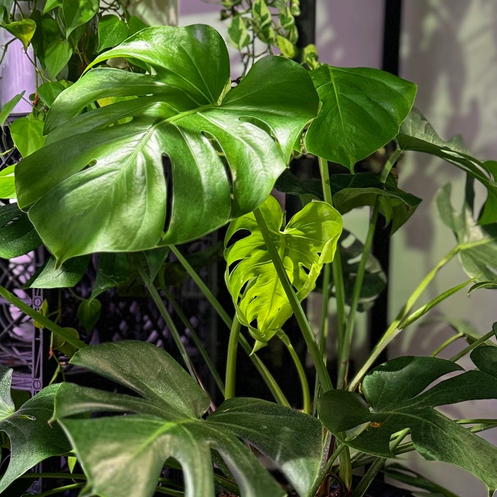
From the viewpoint of this photo, the large monstera leaf @ (161, 144) is 34.5 inches away.
